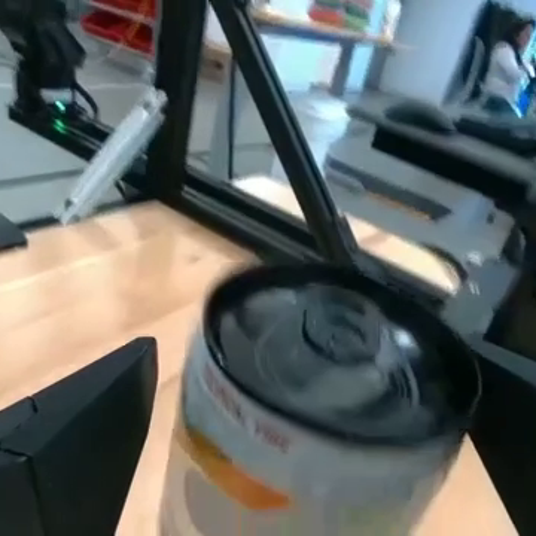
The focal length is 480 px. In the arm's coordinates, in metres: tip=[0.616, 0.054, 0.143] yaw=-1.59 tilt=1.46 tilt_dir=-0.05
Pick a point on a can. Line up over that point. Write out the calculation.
Can: pixel (332, 374)
Where the gripper would land: (311, 353)
Gap right in the image ≈ -0.001 m
Gap up in the image ≈ -0.019 m
Image right, in the arm's axes = (cos(yaw), sin(yaw)) = (cos(-1.59), sin(-1.59)) = (-0.019, -1.000)
Image up, in the arm's axes = (-sin(yaw), cos(yaw)) = (1.000, -0.019)
Move = gap right * image right + gap up * image up = -0.001 * (-0.019, -1.000) + (-0.019) * (1.000, -0.019) = (-0.019, 0.001) m
New position = tip + move = (0.616, 0.054) + (-0.019, 0.001) = (0.597, 0.055) m
Distance to move = sqrt((-0.019)^2 + 0.001^2) = 0.019 m
Lined up before the move (within 0.02 m)? 0.019 < 0.02, so yes
